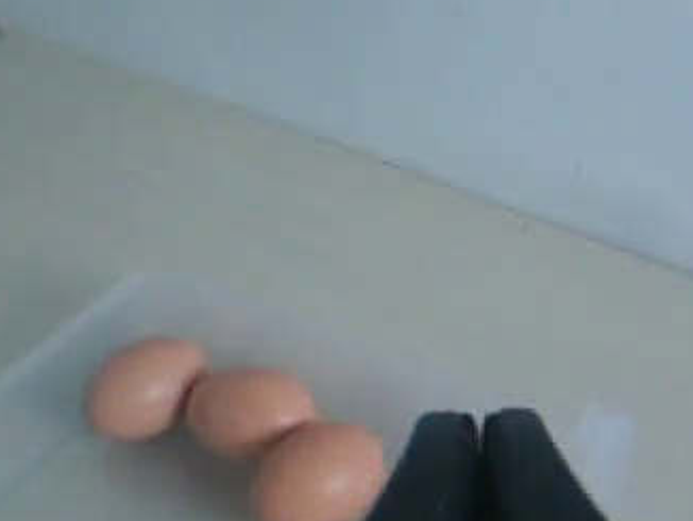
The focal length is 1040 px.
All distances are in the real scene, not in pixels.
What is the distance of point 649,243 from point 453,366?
144mm

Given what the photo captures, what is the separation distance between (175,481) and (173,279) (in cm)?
13.0

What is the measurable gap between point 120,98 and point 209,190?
4.77 inches

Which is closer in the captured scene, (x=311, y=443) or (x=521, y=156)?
(x=311, y=443)

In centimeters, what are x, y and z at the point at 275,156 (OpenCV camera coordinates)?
(-4.3, -6.4, 64.8)

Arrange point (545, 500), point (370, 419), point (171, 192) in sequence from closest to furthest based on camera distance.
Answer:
point (545, 500)
point (370, 419)
point (171, 192)

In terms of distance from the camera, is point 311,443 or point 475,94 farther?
point 475,94

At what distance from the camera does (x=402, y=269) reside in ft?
1.852

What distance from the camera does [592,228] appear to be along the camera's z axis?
58.9cm

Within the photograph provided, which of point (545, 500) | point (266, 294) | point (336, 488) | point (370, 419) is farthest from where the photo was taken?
point (266, 294)

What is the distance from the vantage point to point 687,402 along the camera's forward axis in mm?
486

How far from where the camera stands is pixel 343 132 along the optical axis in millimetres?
667

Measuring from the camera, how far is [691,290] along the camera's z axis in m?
0.542

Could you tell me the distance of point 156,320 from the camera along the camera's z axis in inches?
21.38

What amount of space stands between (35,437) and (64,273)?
0.110 metres

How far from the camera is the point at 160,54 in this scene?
729 mm

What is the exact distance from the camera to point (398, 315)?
53.9 centimetres

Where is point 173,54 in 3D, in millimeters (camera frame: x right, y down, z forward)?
(-116, -140, 721)

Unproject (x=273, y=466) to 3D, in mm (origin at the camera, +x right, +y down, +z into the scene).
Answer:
(-28, 80, 419)

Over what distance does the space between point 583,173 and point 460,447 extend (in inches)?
19.00

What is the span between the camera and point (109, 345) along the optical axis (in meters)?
0.531

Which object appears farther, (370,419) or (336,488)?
(370,419)

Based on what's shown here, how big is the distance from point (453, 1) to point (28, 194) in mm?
269
